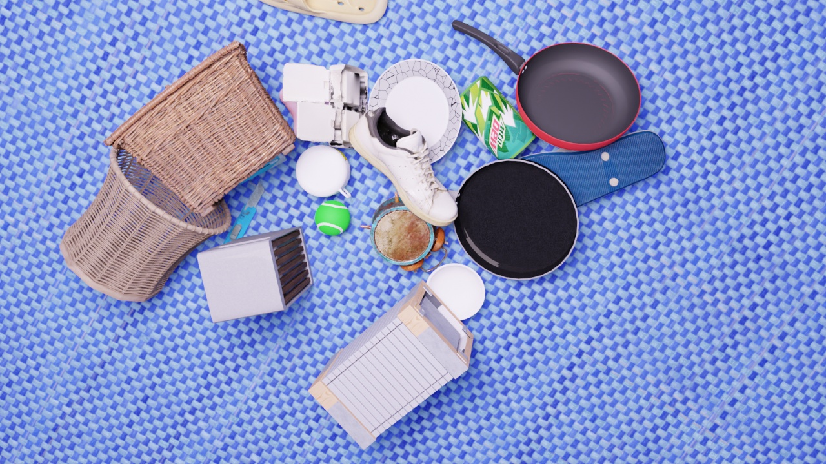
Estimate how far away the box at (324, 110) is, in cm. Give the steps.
Edges: (280, 100), (367, 100)
Physical span ≈ 15.1 cm
Span in the image = 367 - 280 = 87 px
Focal length ≈ 590 px
Depth = focal length × physical span / span in the image = 590 × 15.1 / 87 = 102.4 cm
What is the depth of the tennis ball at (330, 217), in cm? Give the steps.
Edges: (314, 217), (350, 217)
Physical span ≈ 6.7 cm
Span in the image = 350 - 314 = 36 px
Depth = focal length × physical span / span in the image = 590 × 6.7 / 36 = 109.8 cm
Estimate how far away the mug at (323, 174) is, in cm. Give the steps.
Edges: (295, 171), (350, 171)
Physical span ≈ 10.0 cm
Span in the image = 350 - 295 = 55 px
Depth = focal length × physical span / span in the image = 590 × 10.0 / 55 = 107.3 cm
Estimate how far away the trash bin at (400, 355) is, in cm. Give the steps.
Edges: (335, 420), (455, 316)
Physical span ≈ 28.5 cm
Span in the image = √((455 - 335)² + (420 - 316)²) = 159 px
Depth = focal length × physical span / span in the image = 590 × 28.5 / 159 = 105.8 cm
